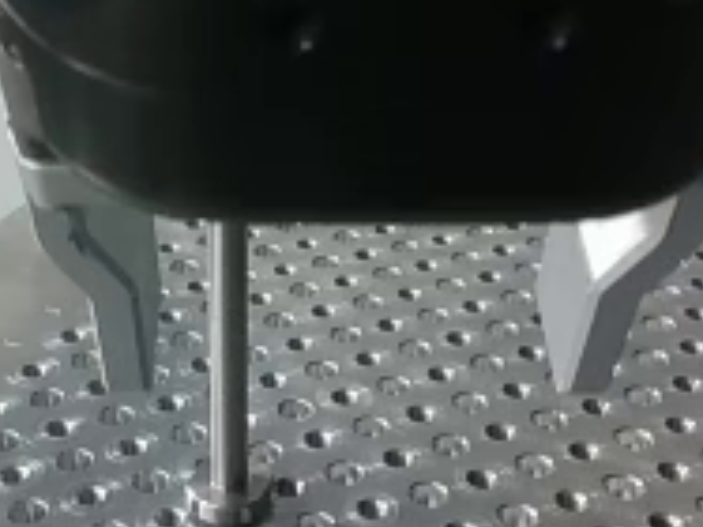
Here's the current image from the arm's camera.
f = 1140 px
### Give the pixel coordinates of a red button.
I don't see the red button anywhere in the frame.

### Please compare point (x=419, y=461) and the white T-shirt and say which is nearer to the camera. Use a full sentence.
I can't answer that: there isn't a white T-shirt in the photo.

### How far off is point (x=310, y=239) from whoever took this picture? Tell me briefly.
The camera sees point (x=310, y=239) at a depth of 0.377 m.

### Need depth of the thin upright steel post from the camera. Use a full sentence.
The estimated depth of the thin upright steel post from the camera is 0.236 m.

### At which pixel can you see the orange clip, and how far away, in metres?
I don't see any orange clip in this image.

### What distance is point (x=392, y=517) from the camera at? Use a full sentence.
From the look of it, point (x=392, y=517) is 0.253 m from the camera.

